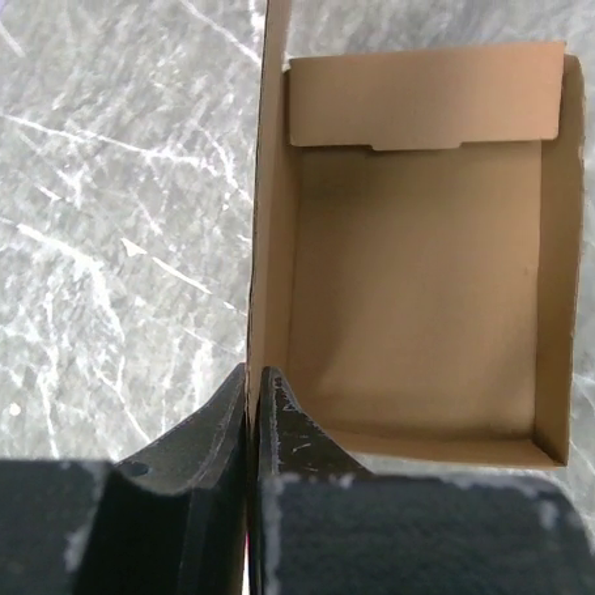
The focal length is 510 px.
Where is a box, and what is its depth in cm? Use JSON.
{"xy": [419, 177], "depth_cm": 38.4}
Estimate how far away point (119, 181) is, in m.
0.463
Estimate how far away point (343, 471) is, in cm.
7.9
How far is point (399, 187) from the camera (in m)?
0.387
